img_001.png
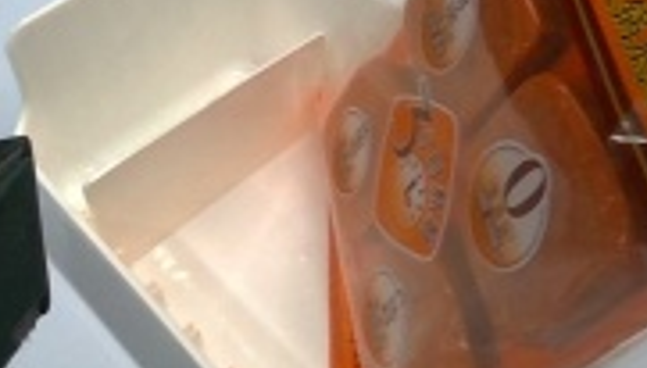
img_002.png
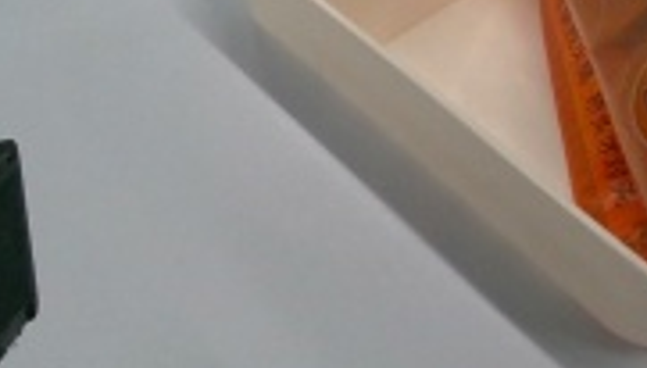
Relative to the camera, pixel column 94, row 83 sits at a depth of 314 mm.
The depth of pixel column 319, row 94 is 307 mm.
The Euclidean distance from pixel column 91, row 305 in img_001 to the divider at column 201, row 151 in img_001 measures 81 mm.
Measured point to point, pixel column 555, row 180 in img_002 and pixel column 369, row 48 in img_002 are 87 mm apart.
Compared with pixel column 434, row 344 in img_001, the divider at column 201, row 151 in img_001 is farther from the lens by 85 mm.
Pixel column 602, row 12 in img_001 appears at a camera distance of 189 mm.
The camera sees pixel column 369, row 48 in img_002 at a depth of 248 mm.
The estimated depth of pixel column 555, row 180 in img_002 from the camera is 280 mm.
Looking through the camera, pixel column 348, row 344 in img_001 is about 311 mm away.
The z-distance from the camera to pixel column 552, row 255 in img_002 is 237 mm.
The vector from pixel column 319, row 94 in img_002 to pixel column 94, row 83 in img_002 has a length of 91 mm.
